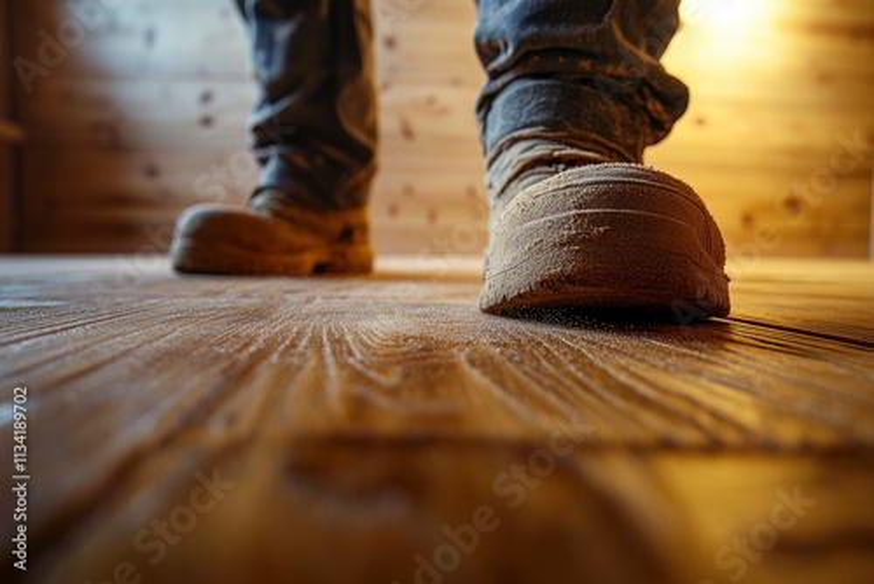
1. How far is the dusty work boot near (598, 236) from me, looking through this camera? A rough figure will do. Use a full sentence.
The camera sees the dusty work boot near (598, 236) at a depth of 45 cm.
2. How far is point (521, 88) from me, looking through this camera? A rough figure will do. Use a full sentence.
The camera sees point (521, 88) at a depth of 61 cm.
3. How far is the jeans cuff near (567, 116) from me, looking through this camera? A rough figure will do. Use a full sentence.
The camera sees the jeans cuff near (567, 116) at a depth of 59 cm.
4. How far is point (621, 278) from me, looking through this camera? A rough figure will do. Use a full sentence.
The camera sees point (621, 278) at a depth of 44 cm.
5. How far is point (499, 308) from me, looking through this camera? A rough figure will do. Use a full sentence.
The camera sees point (499, 308) at a depth of 49 cm.
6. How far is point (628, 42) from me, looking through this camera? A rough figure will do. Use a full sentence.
The camera sees point (628, 42) at a depth of 60 cm.
